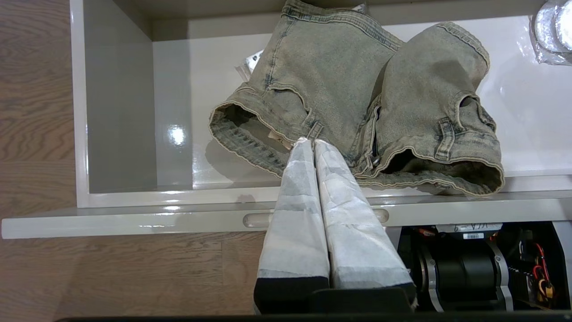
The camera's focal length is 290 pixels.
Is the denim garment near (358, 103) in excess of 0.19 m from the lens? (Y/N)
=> Y
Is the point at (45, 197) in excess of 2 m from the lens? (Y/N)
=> N
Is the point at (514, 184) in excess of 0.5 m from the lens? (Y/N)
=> N
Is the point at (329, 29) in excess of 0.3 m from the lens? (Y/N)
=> Y
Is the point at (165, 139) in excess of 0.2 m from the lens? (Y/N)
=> Y
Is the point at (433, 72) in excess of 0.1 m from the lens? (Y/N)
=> Y
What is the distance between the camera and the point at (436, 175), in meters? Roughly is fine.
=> The distance from the camera to the point at (436, 175) comes out to 0.26 m.
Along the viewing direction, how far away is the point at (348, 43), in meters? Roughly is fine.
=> The distance between the lens and the point at (348, 43) is 0.38 m.
